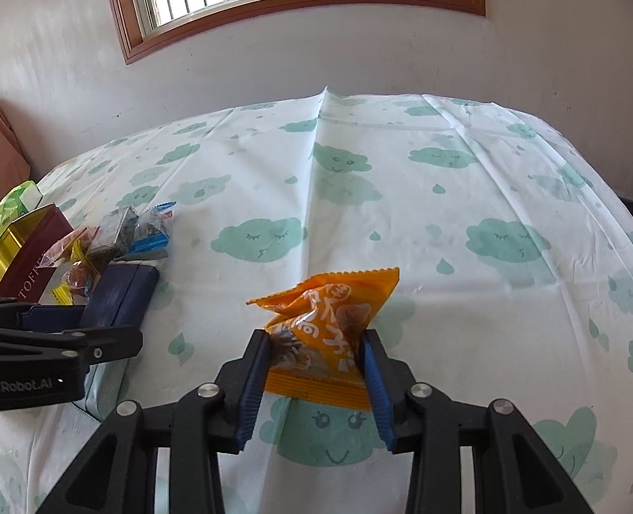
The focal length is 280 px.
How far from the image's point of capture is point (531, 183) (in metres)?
0.21

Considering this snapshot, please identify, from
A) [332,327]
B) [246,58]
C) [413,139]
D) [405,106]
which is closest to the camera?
[332,327]

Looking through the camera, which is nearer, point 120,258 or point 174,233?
point 120,258

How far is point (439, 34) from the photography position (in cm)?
72.7

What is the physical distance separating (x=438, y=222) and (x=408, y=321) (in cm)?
8.5

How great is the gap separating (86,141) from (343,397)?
194.2 centimetres

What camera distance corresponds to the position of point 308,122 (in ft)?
1.13

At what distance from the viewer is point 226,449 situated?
0.06 meters

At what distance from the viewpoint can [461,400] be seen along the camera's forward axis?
0.345ft

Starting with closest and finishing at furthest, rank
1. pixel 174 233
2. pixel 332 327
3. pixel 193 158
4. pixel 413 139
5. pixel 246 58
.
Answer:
pixel 332 327 → pixel 174 233 → pixel 413 139 → pixel 193 158 → pixel 246 58

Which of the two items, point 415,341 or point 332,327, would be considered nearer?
point 332,327

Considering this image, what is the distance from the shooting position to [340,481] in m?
0.09

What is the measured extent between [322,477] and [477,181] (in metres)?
0.25

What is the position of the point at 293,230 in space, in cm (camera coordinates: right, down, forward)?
(-1.6, -1.8, 19.6)

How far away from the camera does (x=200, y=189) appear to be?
0.26 m

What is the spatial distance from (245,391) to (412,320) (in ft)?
0.32

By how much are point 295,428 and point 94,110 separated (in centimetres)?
178.9

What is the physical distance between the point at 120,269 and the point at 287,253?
12.4 centimetres

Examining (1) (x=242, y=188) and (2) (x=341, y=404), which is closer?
(2) (x=341, y=404)

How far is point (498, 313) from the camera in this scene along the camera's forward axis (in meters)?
0.13

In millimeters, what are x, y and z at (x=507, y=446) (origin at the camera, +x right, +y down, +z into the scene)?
(48, 47, 46)

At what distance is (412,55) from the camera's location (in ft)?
2.67

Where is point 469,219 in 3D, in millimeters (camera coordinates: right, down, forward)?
(112, -28, 185)
